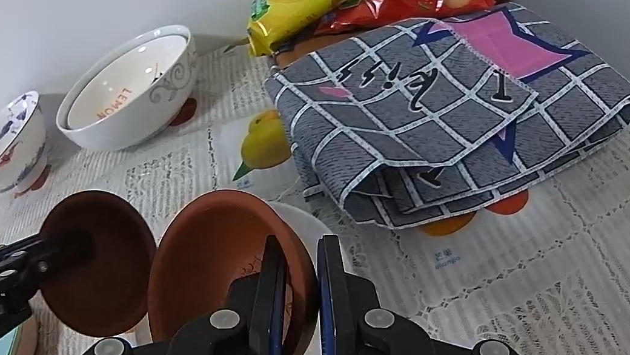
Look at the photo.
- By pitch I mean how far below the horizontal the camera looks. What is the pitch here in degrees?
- 48 degrees.
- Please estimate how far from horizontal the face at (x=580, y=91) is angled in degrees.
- 23 degrees.
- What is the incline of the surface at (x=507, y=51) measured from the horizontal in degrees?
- 12 degrees.
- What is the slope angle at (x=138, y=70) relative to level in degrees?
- 52 degrees.
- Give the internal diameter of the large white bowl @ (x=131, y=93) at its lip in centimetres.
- 18.7 centimetres.
